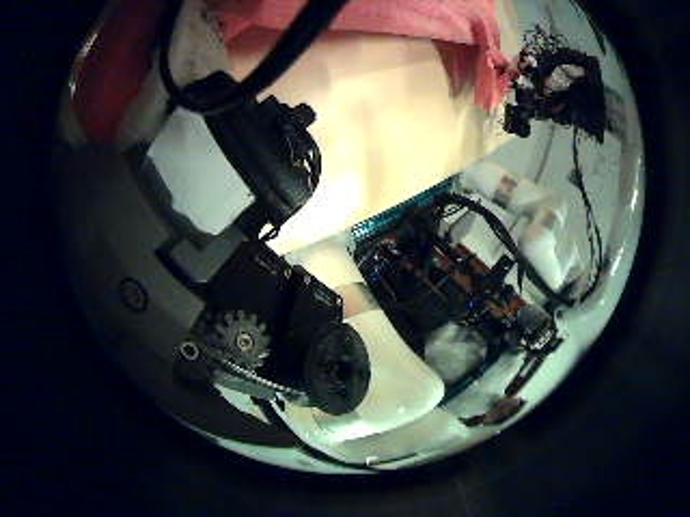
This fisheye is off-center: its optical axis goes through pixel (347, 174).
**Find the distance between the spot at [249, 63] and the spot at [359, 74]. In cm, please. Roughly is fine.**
11 cm

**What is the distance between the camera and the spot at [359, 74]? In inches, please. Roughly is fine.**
6 in

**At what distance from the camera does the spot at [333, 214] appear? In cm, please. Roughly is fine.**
22 cm

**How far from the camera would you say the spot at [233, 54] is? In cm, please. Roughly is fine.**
10 cm

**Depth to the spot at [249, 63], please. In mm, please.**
110 mm

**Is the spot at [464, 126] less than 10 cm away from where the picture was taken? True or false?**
False

